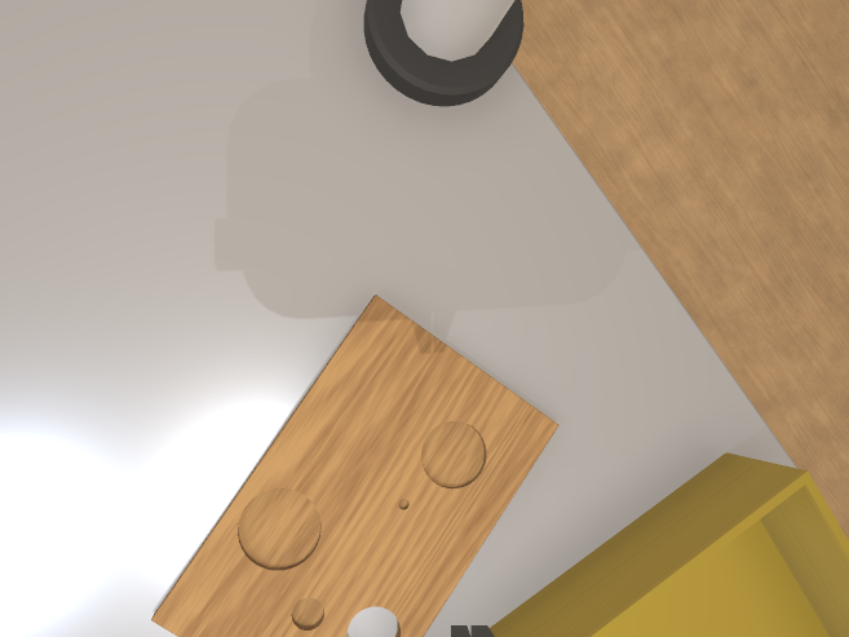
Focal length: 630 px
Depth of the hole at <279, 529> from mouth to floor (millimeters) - 5 millimetres
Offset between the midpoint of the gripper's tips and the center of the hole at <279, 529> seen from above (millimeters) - 54 millimetres
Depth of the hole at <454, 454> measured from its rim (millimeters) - 5 millimetres
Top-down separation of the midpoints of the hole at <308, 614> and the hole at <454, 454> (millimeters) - 118 millimetres
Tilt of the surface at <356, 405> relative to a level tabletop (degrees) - 0°
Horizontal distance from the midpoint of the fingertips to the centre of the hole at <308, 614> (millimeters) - 77 millimetres
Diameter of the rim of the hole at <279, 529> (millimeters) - 45 millimetres
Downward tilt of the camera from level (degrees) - 77°
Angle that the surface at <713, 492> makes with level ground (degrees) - 90°
